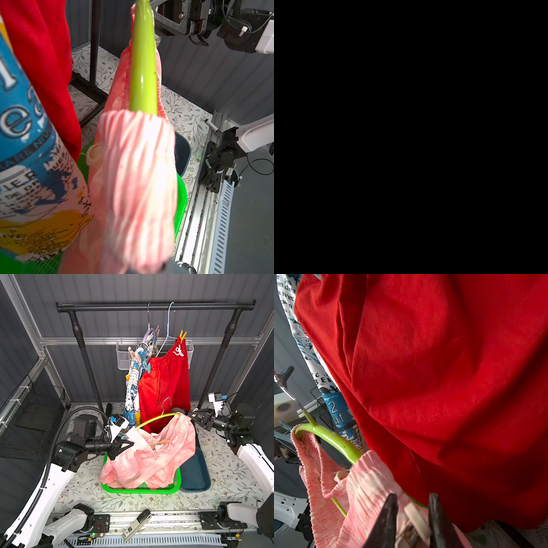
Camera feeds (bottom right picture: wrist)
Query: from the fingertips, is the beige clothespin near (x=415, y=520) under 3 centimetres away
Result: Yes
